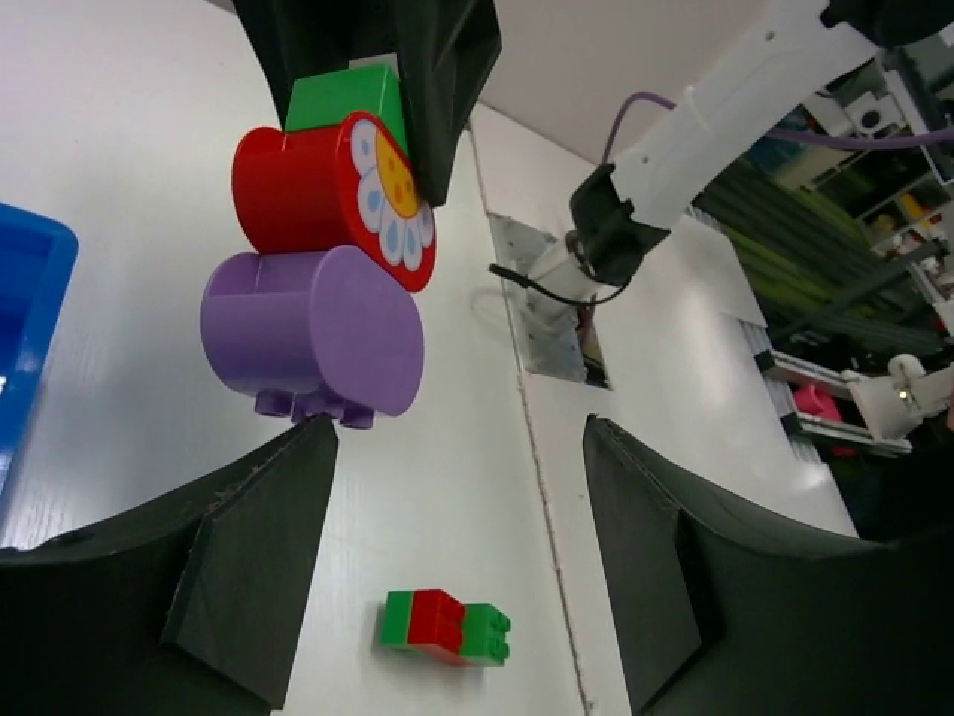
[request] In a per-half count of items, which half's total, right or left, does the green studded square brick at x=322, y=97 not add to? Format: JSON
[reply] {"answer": "right"}
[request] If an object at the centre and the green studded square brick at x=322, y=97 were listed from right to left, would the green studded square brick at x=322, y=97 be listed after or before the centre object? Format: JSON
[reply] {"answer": "after"}
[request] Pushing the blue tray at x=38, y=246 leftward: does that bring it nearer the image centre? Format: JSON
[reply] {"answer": "no"}
